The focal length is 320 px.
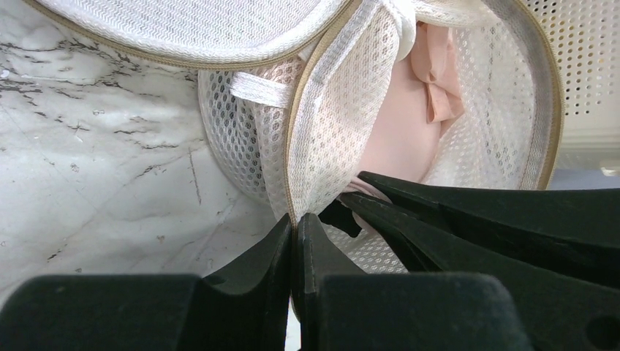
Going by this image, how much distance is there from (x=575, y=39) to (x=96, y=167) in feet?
1.786

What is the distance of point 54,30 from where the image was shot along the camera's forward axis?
0.131m

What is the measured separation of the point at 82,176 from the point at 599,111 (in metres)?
0.528

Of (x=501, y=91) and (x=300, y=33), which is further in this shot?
(x=501, y=91)

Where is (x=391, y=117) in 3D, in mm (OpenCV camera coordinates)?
(49, -39, 197)

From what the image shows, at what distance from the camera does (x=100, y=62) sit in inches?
5.63

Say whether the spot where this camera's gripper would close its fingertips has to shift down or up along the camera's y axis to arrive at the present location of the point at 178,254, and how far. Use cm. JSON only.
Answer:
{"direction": "down", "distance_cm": 2.2}

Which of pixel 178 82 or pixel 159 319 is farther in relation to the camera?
pixel 178 82

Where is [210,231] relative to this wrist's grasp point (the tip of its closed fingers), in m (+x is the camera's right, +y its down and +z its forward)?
(-0.052, 0.012, 0.034)

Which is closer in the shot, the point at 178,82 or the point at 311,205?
the point at 311,205

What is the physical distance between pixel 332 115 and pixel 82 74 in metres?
0.112

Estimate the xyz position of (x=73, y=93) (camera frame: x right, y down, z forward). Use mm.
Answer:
(-104, -37, 137)

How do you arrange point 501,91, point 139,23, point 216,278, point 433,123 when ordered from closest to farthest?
1. point 216,278
2. point 139,23
3. point 501,91
4. point 433,123

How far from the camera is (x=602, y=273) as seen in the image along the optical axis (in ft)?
0.277

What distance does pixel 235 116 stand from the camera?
0.150 meters

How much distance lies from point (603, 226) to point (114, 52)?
19.6 cm

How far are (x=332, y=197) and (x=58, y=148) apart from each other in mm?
121

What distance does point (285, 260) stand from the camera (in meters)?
0.088

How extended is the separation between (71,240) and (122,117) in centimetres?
6.0

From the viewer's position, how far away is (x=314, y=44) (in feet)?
0.428

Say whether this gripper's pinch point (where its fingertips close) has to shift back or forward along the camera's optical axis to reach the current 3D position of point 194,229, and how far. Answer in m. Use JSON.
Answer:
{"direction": "forward", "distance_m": 0.028}

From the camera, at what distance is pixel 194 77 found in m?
0.173

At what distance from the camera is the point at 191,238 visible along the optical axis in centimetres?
17.5

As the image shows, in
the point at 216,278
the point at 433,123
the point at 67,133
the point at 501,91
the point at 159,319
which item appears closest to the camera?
the point at 159,319

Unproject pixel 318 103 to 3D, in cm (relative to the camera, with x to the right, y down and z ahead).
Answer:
(0.2, -3.2, 13.3)

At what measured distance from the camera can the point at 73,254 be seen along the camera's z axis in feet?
0.456

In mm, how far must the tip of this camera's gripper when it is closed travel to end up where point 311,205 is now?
12
